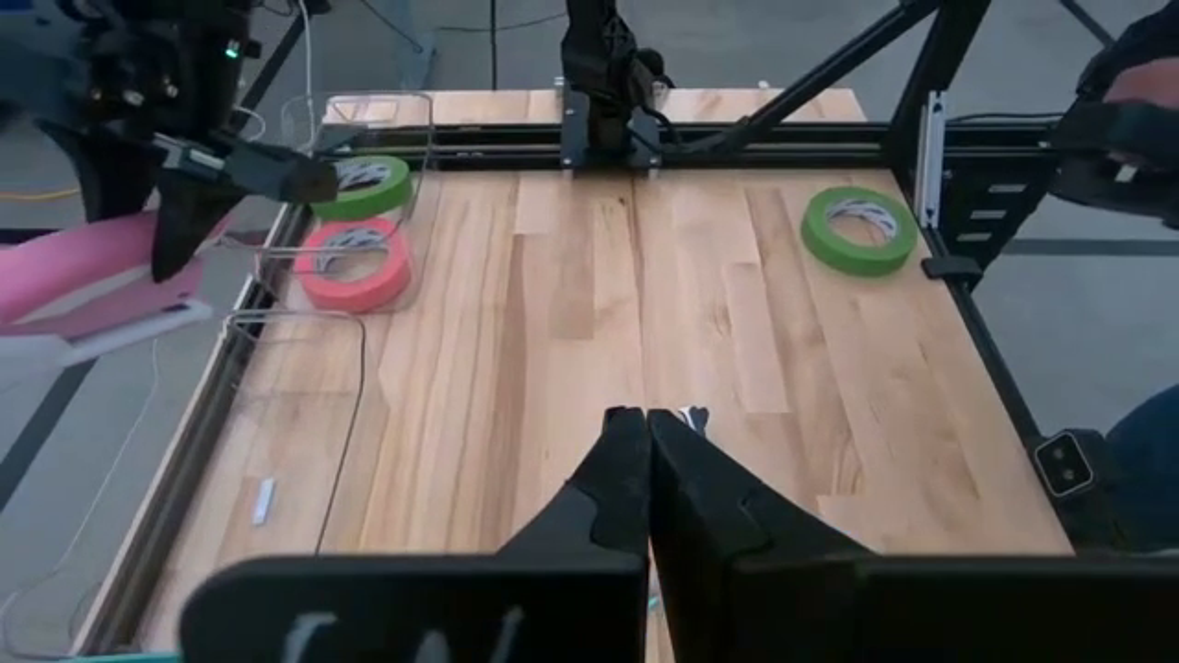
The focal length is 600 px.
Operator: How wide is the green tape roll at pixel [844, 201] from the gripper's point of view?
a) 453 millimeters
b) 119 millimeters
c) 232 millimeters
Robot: b
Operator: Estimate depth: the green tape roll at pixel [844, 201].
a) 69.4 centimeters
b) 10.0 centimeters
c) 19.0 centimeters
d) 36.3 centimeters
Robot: a
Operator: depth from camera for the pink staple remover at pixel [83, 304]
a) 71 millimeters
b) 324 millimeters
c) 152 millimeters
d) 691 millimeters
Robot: b
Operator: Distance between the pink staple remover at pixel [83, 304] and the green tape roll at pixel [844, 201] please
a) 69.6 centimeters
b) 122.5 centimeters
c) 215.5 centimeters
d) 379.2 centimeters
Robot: a
